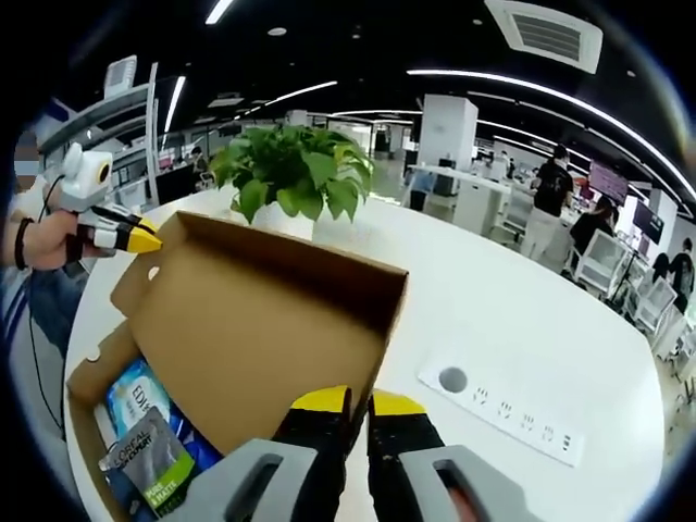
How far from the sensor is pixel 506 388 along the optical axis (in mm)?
247

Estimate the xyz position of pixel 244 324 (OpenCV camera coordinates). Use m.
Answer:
(-0.089, 0.035, 0.164)

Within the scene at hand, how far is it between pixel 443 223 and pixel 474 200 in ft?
7.24

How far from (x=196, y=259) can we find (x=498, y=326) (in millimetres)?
469

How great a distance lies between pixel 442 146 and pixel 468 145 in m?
0.68

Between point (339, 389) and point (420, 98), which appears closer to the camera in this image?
point (339, 389)

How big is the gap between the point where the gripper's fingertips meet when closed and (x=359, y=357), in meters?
0.02

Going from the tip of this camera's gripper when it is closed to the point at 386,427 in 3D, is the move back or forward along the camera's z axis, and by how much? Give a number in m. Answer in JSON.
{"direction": "back", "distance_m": 0.058}

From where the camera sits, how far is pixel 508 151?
466.1cm

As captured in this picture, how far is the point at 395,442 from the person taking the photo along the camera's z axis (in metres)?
0.06

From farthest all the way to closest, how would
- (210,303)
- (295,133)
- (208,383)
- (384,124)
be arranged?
(384,124) > (295,133) > (210,303) > (208,383)

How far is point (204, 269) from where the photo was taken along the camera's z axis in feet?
0.67

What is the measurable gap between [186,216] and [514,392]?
0.49m

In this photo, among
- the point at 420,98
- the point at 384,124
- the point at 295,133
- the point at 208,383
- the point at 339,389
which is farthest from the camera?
the point at 384,124

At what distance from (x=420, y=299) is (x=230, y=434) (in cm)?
36.2

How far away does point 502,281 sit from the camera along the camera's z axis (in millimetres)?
484

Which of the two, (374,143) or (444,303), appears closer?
(444,303)

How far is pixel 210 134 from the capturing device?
4252 mm

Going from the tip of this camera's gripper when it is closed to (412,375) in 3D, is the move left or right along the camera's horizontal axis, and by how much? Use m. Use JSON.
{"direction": "right", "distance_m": 0.060}

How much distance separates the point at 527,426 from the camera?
19.1 centimetres

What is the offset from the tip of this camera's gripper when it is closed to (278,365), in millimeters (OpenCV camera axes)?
(-65, 4, 18)

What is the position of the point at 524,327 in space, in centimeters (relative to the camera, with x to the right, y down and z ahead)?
(31.9, 9.1, 34.8)

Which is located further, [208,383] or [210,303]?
[210,303]

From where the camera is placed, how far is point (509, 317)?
375 mm

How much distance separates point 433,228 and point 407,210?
0.19 m

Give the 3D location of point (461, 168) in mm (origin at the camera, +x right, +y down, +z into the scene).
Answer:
(2401, -2589, 4465)

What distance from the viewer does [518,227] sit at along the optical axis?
222.2 cm
